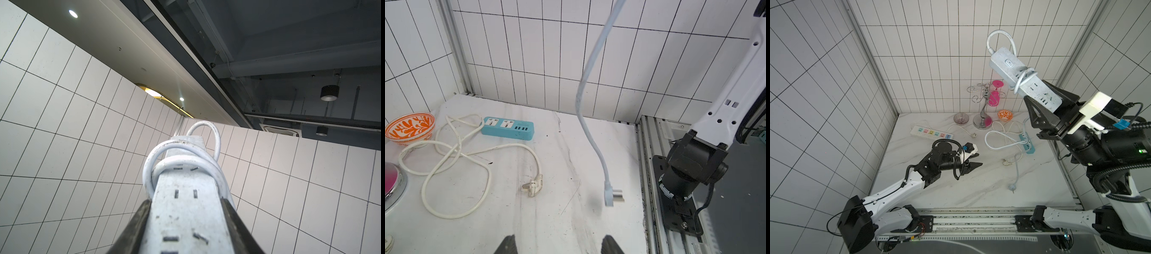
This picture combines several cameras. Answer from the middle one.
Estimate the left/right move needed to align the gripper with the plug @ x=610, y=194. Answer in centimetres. right: 11.6 cm
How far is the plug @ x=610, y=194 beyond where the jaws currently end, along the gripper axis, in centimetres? 22.2 cm
